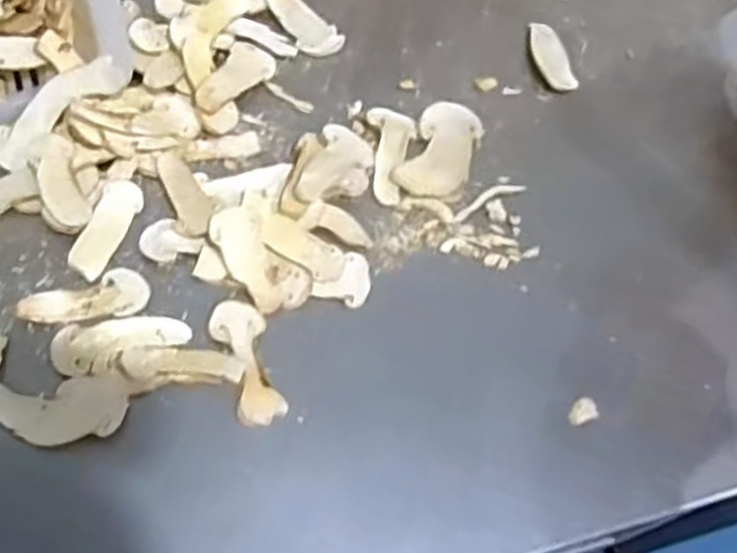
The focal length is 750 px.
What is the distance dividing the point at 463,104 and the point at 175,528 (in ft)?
1.201

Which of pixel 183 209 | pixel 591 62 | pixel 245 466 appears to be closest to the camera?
pixel 245 466

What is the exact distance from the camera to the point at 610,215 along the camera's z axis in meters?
0.561

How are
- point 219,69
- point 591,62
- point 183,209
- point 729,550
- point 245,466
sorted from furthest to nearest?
1. point 729,550
2. point 591,62
3. point 219,69
4. point 183,209
5. point 245,466

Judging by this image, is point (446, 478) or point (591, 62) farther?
point (591, 62)

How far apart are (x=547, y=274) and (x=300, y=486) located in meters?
0.217

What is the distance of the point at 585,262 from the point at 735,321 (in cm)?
9.5

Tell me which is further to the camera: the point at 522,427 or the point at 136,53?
the point at 136,53

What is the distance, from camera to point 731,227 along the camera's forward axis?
1.872ft

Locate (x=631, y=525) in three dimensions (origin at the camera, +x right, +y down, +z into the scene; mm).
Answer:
(139, 138, 462)

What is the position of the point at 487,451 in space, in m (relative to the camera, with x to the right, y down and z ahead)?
(0.065, 0.102, 0.468)

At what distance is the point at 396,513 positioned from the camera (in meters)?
0.438

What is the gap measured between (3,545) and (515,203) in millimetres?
396

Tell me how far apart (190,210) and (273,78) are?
0.460 feet

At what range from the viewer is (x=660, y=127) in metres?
0.604

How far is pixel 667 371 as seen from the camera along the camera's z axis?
51.2 cm

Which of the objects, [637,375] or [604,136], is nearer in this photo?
[637,375]

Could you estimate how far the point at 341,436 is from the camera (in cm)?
45.2

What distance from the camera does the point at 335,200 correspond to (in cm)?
52.7

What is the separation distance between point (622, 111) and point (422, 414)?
11.36 inches

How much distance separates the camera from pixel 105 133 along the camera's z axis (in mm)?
501

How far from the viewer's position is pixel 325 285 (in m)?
0.496

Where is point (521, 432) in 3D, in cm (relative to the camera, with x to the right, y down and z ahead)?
(8.5, 9.2, 47.6)
